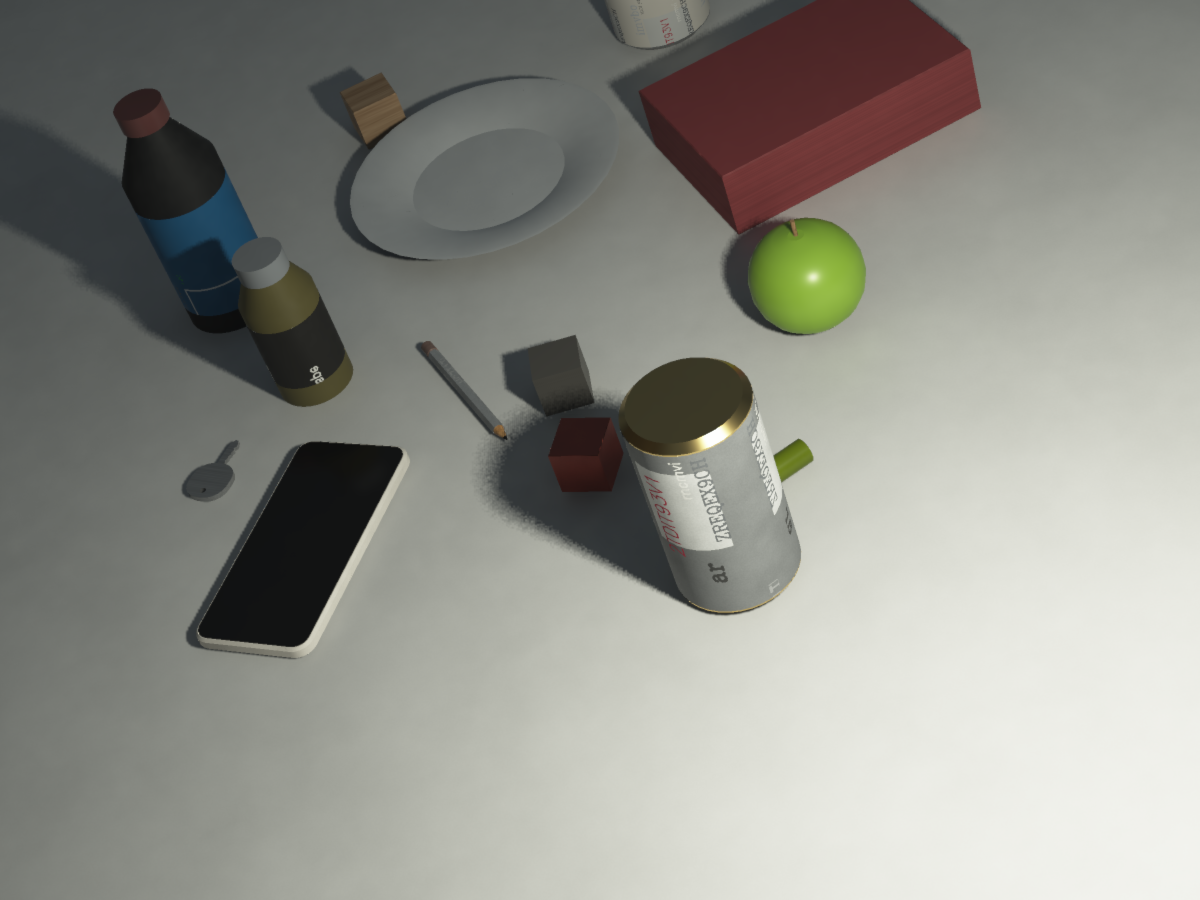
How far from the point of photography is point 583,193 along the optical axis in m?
1.418

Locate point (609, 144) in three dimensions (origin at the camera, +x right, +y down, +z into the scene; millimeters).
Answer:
(6, -191, 1446)

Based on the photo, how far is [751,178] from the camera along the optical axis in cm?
135.1

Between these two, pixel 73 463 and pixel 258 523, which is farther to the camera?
pixel 73 463

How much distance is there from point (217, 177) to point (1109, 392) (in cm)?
54.0

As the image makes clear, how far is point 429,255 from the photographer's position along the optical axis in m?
1.414

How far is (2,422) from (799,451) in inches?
20.61

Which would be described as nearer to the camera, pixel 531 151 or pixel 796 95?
pixel 796 95

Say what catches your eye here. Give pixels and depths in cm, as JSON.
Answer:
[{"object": "phone", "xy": [303, 549], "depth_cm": 126.8}, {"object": "cube", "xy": [560, 375], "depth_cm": 128.5}]

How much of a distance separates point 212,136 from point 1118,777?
2.744 feet

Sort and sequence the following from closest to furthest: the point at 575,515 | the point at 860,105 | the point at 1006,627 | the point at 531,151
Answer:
the point at 1006,627, the point at 575,515, the point at 860,105, the point at 531,151

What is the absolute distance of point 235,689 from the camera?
47.95 inches

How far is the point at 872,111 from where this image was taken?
1.361 m

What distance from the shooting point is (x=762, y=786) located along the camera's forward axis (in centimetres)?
108.2

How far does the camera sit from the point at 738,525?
111.7 centimetres

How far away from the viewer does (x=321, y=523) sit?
1.279 m

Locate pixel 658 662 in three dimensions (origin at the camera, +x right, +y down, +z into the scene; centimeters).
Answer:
(2.9, 10.6, 115.3)

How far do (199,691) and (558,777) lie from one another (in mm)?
221
